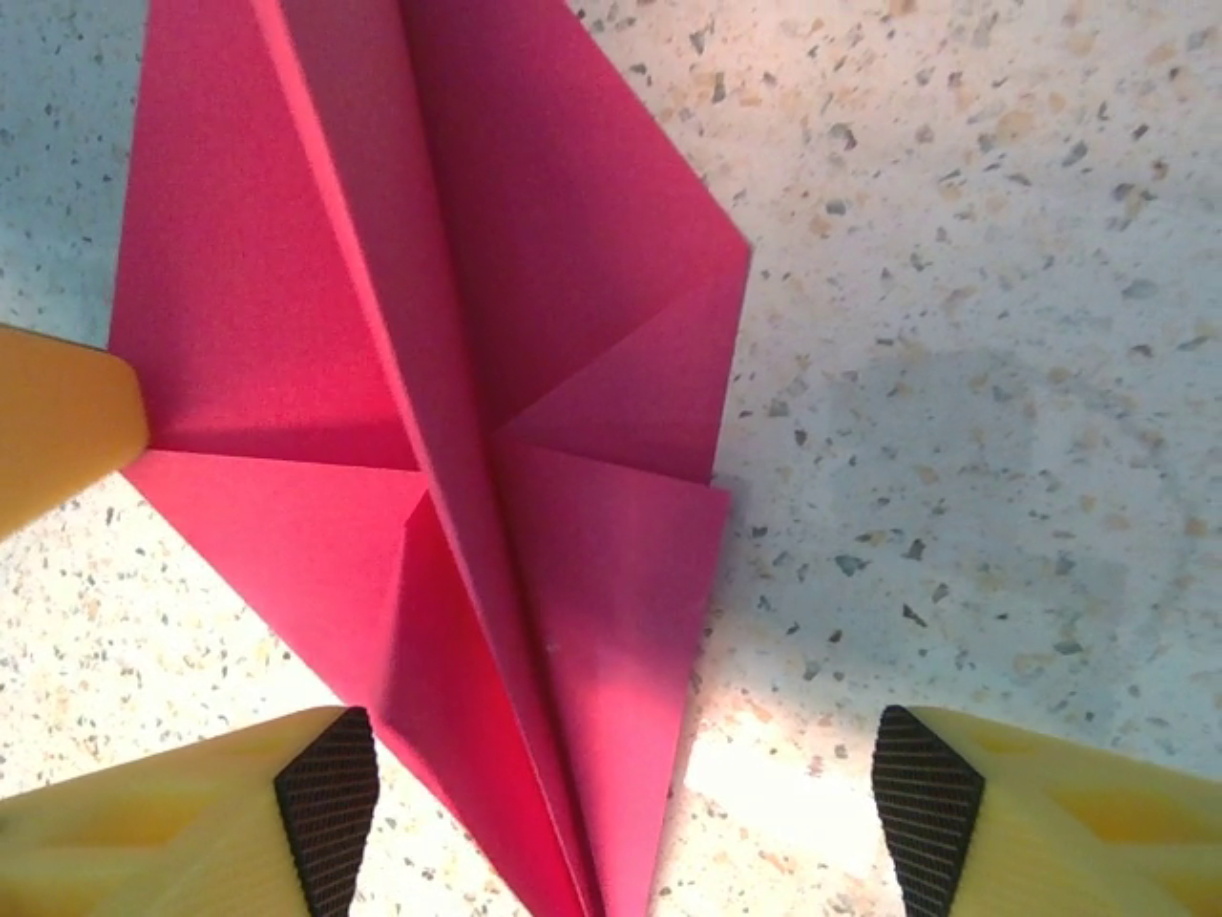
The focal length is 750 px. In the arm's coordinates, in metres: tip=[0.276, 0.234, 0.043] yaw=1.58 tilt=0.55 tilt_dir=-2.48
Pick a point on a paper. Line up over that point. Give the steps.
Paper: pixel (516, 587)
Going straight down, the gripper lands at: (693, 670)
Gap right in the image ≈ -0.031 m
Gap up in the image ≈ 0.012 m
Image right, in the arm's axes = (cos(yaw), sin(yaw)) = (cos(1.58), sin(1.58)) = (-0.009, 1.000)
Image up, in the arm's axes = (-sin(yaw), cos(yaw)) = (-1.000, -0.009)
Move = gap right · image right + gap up · image up = -0.031 · (-0.009, 1.000) + 0.012 · (-1.000, -0.009) = (-0.012, -0.031) m
New position = tip + move = (0.276, 0.234) + (-0.012, -0.031) = (0.264, 0.203) m
Length of the move = √((-0.012)² + (-0.031)²) = 0.033 m
Lined up already (within 0.02 m)? 0.033 ≥ 0.02, so no
